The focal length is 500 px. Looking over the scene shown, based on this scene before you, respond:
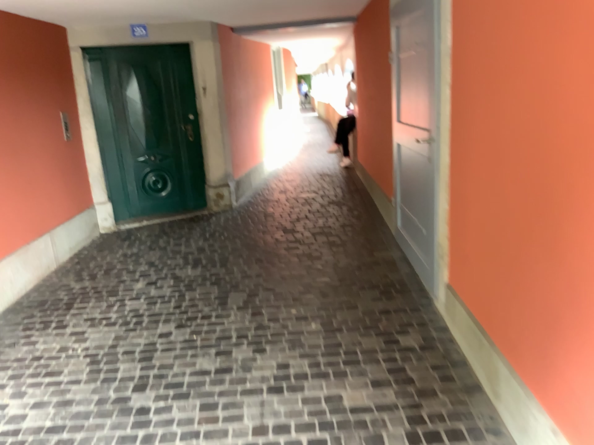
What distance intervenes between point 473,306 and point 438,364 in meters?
0.35

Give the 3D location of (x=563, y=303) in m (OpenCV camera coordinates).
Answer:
(0.88, 0.26, 1.61)

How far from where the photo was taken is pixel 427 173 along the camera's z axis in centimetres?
331

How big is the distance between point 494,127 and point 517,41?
1.24 feet

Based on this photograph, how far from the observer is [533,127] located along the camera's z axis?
5.72ft

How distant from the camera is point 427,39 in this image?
2984mm

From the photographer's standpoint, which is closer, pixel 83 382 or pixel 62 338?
pixel 83 382

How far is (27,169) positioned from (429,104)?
308cm

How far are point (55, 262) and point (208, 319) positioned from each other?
1832 mm

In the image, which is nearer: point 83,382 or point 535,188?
point 535,188

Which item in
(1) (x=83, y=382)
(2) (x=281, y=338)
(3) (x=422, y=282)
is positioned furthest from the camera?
(3) (x=422, y=282)

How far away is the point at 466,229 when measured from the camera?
2.57 metres

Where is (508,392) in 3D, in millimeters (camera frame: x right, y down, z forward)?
(906, 709, 2084)

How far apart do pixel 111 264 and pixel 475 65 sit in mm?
3486

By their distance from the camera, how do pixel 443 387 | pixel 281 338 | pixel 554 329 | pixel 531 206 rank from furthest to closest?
pixel 281 338
pixel 443 387
pixel 531 206
pixel 554 329

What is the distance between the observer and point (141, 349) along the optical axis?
9.63 ft

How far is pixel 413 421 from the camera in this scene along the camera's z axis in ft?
7.13

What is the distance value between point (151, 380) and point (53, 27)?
3291mm

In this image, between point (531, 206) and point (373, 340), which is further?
point (373, 340)

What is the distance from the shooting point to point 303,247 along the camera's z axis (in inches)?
179

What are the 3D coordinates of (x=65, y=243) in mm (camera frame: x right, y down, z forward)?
(-2030, 185, 4449)

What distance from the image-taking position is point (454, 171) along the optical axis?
270cm

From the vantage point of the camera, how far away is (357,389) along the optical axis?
243cm
